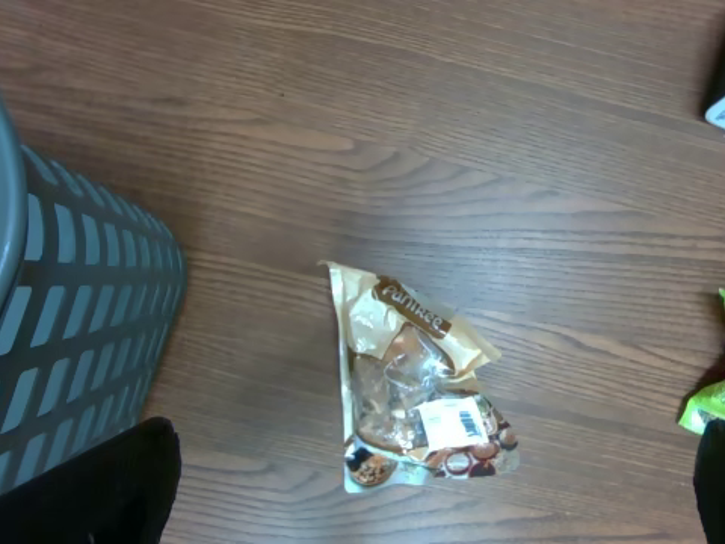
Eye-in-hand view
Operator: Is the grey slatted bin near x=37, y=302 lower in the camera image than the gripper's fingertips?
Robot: no
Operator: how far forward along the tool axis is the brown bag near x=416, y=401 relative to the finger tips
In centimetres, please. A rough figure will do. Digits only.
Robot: 24
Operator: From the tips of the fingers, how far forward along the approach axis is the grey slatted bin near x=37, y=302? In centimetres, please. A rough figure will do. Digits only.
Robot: 10
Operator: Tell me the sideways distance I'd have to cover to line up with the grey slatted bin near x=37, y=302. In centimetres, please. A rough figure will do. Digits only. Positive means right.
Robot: -16
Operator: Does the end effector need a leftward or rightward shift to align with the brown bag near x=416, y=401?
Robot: left
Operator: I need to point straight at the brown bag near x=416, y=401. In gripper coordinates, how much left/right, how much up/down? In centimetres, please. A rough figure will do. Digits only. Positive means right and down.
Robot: (-1, 19)
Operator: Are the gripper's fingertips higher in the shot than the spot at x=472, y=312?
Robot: no
